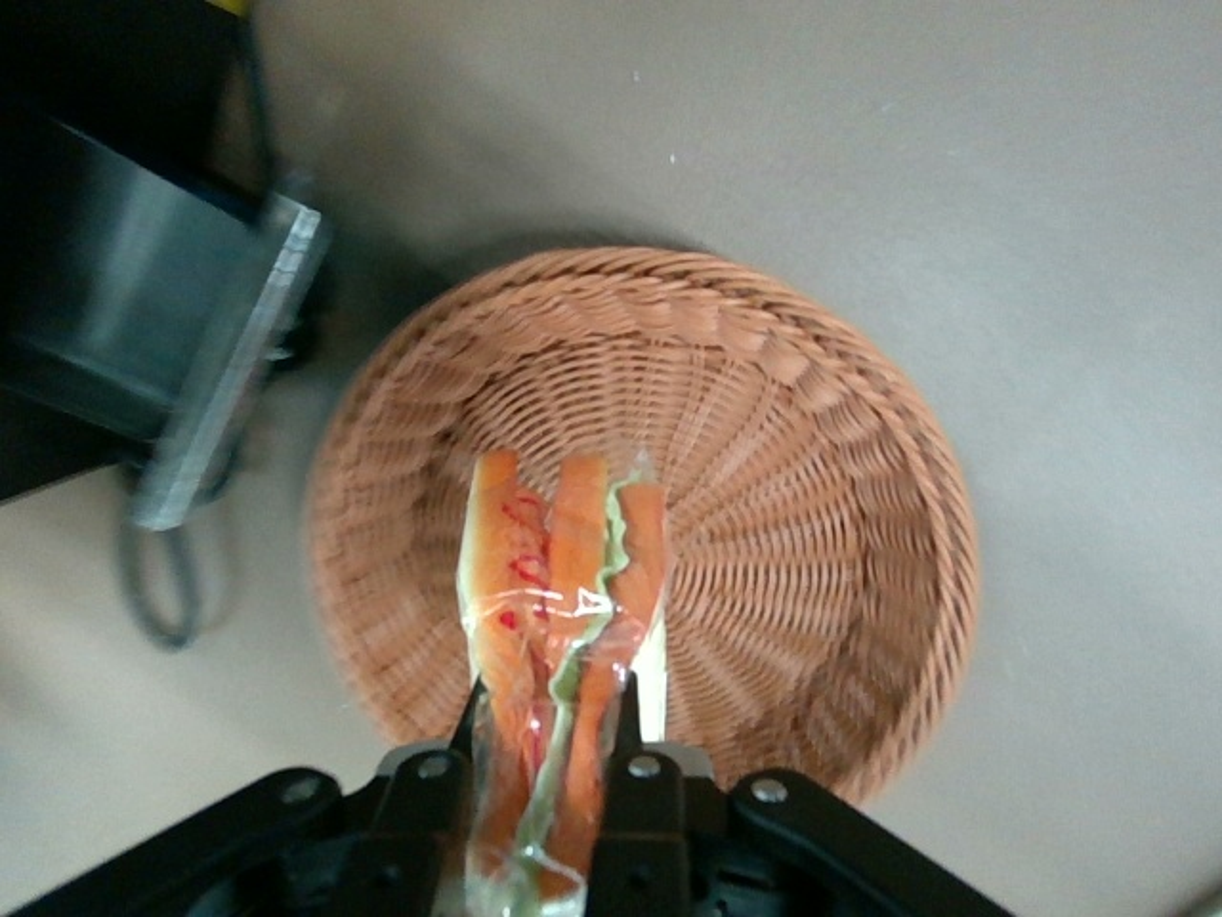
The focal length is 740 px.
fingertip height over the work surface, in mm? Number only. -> 207
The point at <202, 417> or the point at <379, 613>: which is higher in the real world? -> point at <202, 417>
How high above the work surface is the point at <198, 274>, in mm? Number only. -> 69
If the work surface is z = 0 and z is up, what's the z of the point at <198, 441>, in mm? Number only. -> 91
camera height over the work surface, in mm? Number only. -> 345
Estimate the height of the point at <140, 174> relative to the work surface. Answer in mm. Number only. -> 80
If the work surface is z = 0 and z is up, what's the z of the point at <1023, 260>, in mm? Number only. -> 0
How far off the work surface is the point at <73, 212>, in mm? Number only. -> 85
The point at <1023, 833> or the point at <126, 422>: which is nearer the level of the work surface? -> point at <1023, 833>
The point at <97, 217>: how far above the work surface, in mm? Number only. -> 81
